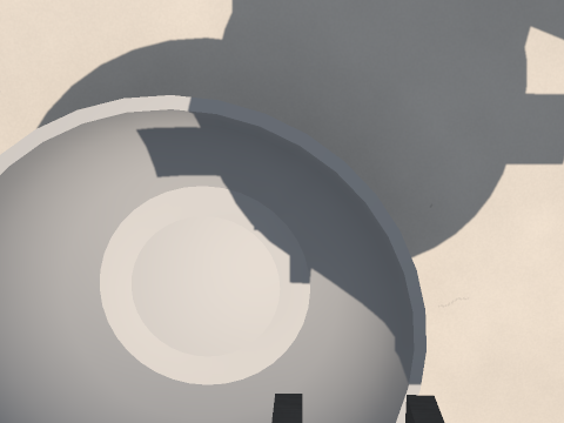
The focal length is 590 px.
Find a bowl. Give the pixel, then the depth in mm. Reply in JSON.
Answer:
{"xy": [174, 276], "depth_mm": 180}

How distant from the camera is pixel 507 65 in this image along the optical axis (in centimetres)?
16.8

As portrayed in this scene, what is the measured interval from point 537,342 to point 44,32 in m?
0.18

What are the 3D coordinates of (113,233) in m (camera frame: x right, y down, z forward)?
(-0.049, 0.006, 0.177)

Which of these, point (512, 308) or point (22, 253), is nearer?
point (22, 253)

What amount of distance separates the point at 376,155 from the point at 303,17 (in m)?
0.04

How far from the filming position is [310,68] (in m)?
0.17

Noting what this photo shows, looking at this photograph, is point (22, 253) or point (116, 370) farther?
point (116, 370)

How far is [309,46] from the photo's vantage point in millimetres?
168

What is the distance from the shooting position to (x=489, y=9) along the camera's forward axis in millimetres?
165

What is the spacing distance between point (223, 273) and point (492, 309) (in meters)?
0.09

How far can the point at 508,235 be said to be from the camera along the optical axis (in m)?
0.18

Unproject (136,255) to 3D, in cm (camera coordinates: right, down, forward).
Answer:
(-4.3, 1.3, 17.9)

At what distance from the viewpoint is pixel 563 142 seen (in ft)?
0.56

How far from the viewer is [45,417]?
0.545 feet

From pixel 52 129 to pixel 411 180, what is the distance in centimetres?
10.0

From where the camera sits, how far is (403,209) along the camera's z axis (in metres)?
0.18
